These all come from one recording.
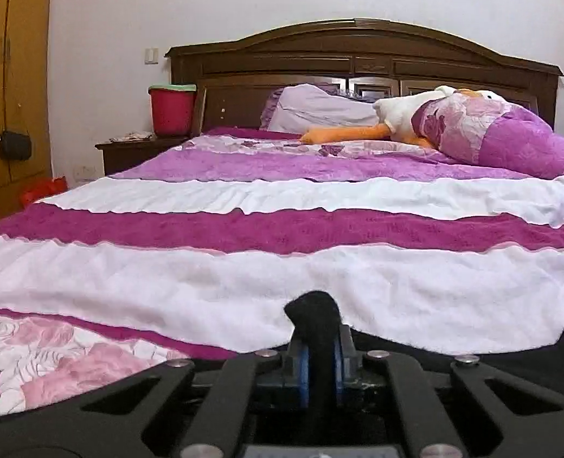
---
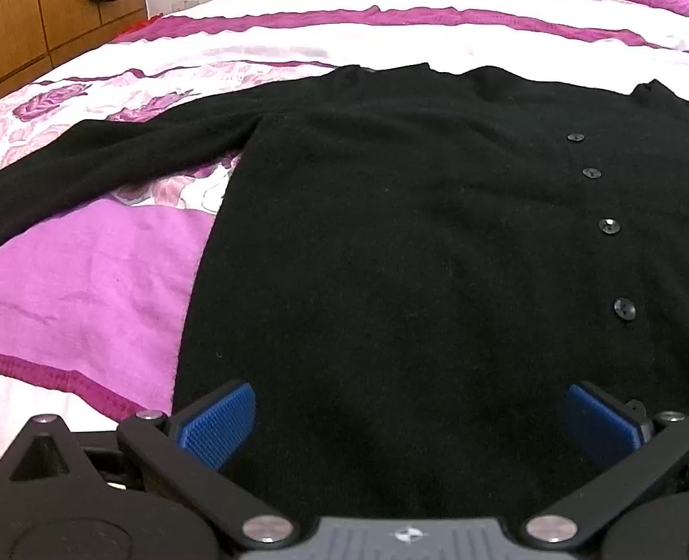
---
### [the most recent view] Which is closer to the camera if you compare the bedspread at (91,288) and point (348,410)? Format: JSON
{"result": "point (348,410)"}

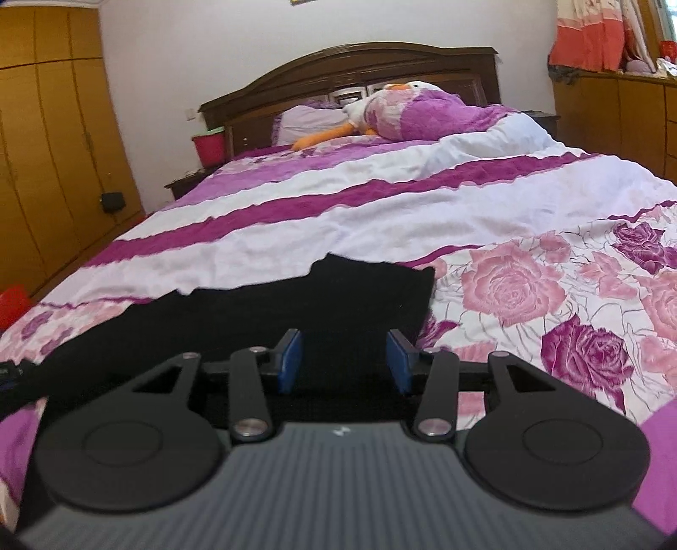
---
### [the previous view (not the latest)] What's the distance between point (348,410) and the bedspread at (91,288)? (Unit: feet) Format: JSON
{"result_ft": 0.5}

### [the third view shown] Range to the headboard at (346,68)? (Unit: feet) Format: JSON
{"result_ft": 5.9}

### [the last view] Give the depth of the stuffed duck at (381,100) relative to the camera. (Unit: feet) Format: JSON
{"result_ft": 3.5}

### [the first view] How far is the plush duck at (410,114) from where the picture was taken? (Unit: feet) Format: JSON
{"result_ft": 4.4}

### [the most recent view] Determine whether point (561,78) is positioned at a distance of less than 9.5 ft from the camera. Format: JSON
{"result": true}

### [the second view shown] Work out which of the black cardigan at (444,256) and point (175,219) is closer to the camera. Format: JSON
{"result": "black cardigan at (444,256)"}

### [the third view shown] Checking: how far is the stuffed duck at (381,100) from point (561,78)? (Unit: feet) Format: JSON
{"result_ft": 5.1}

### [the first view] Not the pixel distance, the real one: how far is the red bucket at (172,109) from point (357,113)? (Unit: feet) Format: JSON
{"result_ft": 2.9}

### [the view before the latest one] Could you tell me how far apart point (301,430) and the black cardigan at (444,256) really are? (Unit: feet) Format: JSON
{"result_ft": 0.4}

